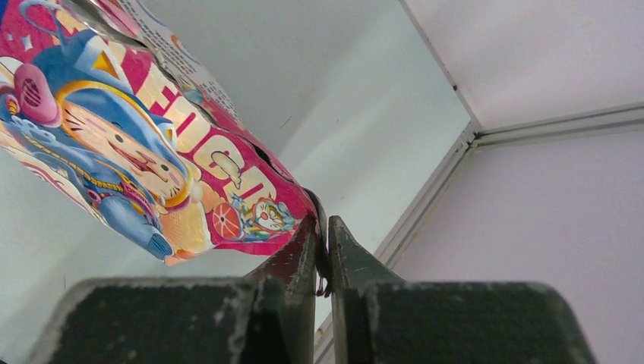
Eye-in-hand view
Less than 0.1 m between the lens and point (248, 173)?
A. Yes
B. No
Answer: B.
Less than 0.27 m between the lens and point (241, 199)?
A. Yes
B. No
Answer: A.
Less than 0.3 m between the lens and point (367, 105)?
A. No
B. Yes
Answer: A.
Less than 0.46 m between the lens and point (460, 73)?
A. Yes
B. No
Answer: B.
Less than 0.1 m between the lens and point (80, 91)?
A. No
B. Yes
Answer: A.
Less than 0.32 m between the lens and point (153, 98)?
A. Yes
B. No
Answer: A.
